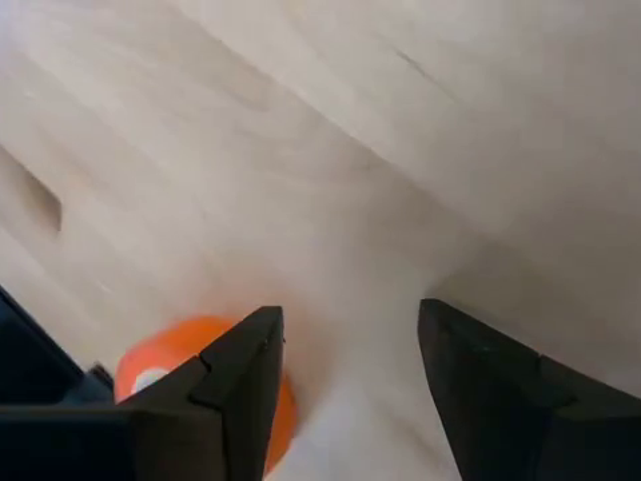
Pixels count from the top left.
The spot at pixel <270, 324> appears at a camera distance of 0.089 m.
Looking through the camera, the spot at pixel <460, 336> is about 0.084 m away.
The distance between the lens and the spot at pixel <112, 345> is 0.195 m.
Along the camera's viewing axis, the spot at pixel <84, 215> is 0.169 m out.
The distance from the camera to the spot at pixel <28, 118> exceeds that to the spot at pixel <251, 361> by 0.091 m.
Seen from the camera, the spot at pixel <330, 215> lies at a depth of 0.114 m.
